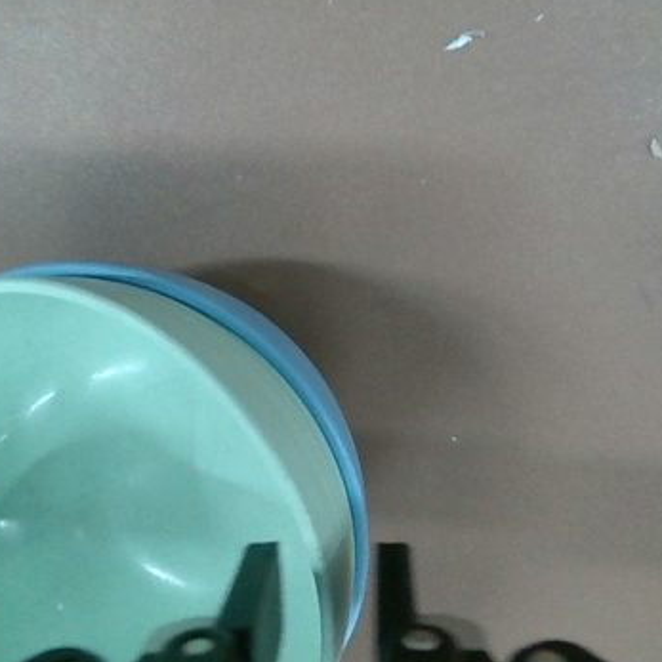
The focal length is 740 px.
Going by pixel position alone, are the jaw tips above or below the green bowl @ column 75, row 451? Below.
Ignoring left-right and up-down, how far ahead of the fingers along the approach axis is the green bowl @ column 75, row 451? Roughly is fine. Roughly 6 centimetres.
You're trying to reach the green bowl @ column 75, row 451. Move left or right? Left.
